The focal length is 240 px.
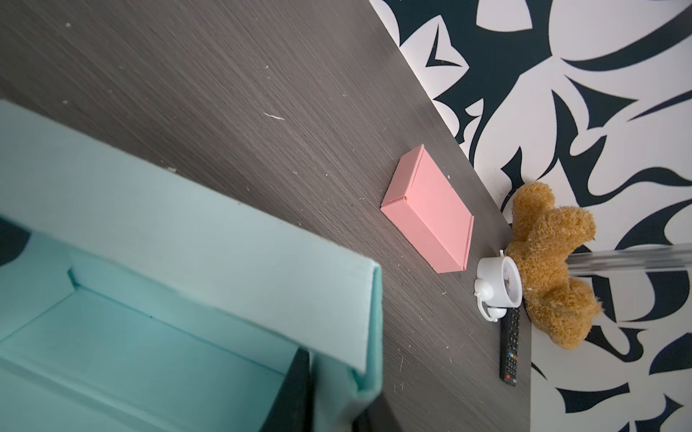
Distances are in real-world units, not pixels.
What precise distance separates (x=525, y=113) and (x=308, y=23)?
44.8 centimetres

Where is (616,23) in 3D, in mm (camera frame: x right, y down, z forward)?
(410, -272, 394)

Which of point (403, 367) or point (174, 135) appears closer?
point (174, 135)

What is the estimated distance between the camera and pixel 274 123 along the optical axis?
25.5 centimetres

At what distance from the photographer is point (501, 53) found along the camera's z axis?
0.451 metres

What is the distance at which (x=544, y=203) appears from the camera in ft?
1.733

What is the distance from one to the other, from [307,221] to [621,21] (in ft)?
1.812

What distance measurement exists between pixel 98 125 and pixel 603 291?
96.4 cm

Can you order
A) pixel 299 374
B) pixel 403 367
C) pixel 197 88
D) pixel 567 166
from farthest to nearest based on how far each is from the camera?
pixel 567 166
pixel 403 367
pixel 197 88
pixel 299 374

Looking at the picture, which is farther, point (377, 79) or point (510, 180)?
point (510, 180)

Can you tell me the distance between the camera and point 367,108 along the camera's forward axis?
35.9cm

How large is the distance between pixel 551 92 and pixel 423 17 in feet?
0.884

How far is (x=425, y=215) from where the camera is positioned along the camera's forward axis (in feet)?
1.033

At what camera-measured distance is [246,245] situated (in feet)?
0.227

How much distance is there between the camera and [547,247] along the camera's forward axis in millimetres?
456

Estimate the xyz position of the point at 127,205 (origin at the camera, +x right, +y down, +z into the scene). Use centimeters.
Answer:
(-6.2, -0.3, 6.6)

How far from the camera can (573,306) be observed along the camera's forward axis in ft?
1.493

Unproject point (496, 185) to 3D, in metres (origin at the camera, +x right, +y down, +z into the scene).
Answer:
(0.371, -0.071, 0.622)

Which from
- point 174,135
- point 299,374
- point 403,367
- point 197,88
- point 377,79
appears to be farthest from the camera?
point 377,79

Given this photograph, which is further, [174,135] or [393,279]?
[393,279]

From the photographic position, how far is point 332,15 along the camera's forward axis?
358 millimetres

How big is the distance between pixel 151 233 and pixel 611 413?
79.8 cm
